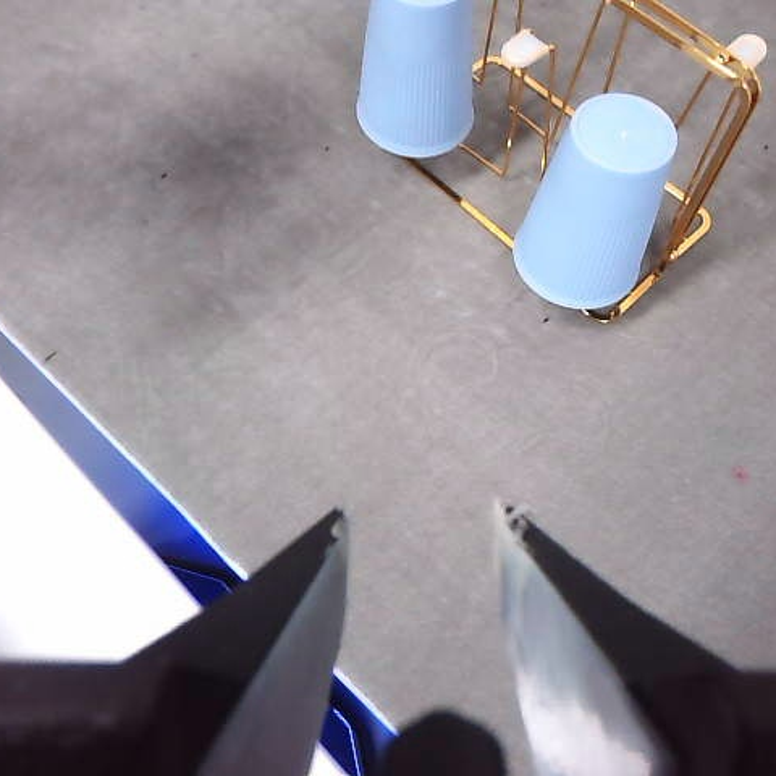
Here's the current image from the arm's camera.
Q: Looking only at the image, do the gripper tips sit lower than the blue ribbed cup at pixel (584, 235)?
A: yes
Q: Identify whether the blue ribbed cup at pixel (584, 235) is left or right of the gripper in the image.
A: right
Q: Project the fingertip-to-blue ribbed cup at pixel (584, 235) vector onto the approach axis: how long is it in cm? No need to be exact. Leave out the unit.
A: 31
